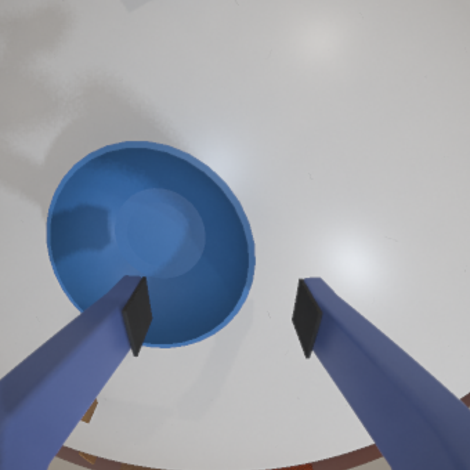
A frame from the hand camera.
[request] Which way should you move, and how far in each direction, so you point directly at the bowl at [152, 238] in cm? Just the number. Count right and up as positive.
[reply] -4.4, 1.4
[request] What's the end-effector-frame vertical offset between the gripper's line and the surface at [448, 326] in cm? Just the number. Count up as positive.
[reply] -9.8
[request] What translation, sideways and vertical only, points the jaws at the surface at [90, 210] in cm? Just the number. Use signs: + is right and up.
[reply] -7.8, 3.5
